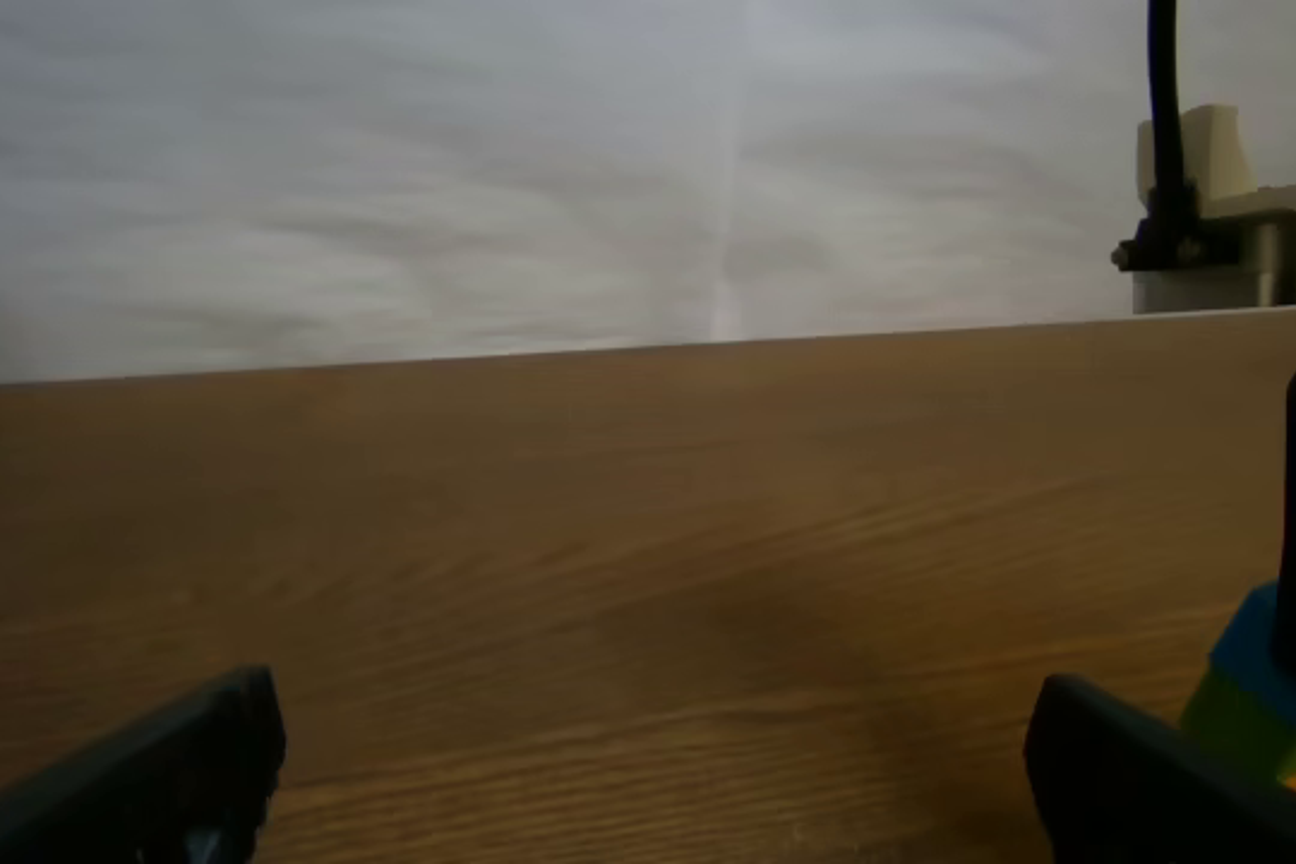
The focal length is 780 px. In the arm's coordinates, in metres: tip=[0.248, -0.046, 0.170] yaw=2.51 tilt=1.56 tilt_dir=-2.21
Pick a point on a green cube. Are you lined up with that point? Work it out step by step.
Green cube: at (1232, 711)
Going straight down, the gripper lands: below the picture
Gap right in the picture ≈ 0.171 m
Gap up in the picture ≈ 0.104 m
Picture right, in the arm's axes = (cos(yaw), sin(yaw)) = (cos(2.51), sin(2.51)) = (-0.807, 0.590)
Picture up, in the arm's axes = (-sin(yaw), cos(yaw)) = (-0.590, -0.807)
Move = gap right × picture right + gap up × picture up = 0.171 × (-0.807, 0.590) + 0.104 × (-0.590, -0.807) = (-0.199, 0.017) m
New position = tip + move = (0.248, -0.046) + (-0.199, 0.017) = (0.049, -0.029) m
Distance to move = √((-0.199)² + 0.017²) = 0.200 m
Lined up (within 0.02 m)? 0.200 ≥ 0.02, so no
